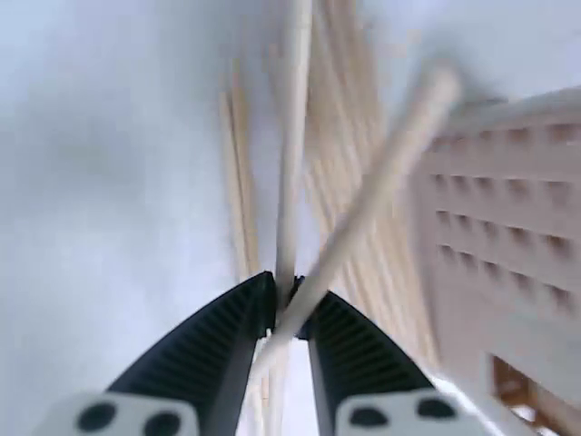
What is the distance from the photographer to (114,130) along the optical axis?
0.17 metres

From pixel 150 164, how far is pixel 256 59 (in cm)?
6.5

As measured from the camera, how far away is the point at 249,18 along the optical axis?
0.17 metres

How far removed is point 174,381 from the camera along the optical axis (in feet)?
0.28

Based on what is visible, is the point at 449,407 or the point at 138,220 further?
the point at 138,220

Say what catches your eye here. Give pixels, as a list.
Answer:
- basket wall [508,227]

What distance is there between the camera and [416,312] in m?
0.21

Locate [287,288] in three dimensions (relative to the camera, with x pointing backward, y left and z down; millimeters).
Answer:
(-137, 4, 24)

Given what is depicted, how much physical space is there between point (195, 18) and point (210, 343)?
0.443 ft

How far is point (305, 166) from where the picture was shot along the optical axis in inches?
7.49

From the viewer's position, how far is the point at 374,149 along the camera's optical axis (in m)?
0.19

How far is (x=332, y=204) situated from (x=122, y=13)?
120mm

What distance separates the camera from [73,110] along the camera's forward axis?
0.553ft

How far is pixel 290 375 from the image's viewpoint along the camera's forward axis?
0.21 m

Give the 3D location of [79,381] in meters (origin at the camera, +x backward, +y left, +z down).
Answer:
(-0.188, 0.100, 0.074)

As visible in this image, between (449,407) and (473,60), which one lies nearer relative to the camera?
(449,407)

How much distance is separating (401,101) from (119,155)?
129 millimetres
